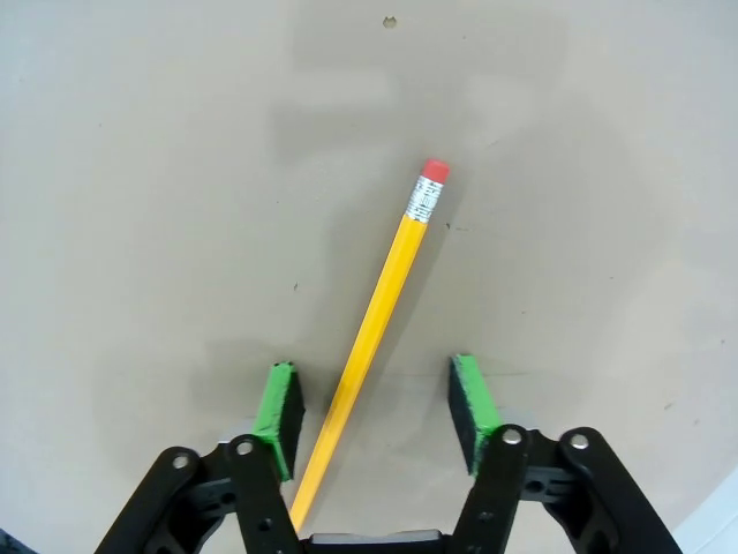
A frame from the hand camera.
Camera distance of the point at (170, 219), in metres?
It's about 0.124 metres away.
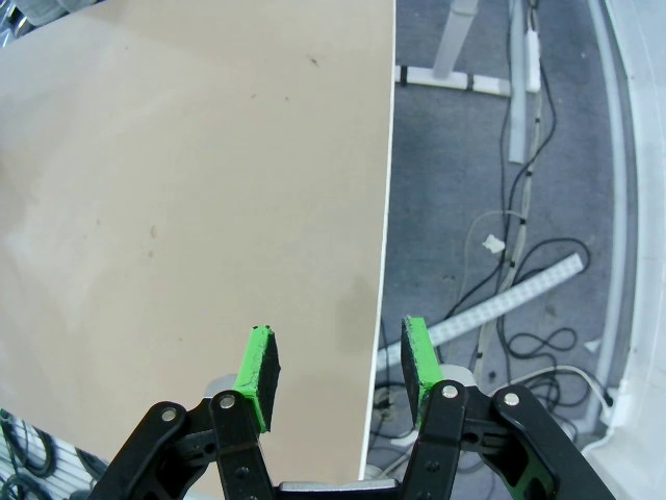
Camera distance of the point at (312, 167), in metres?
It's about 0.326 metres away.
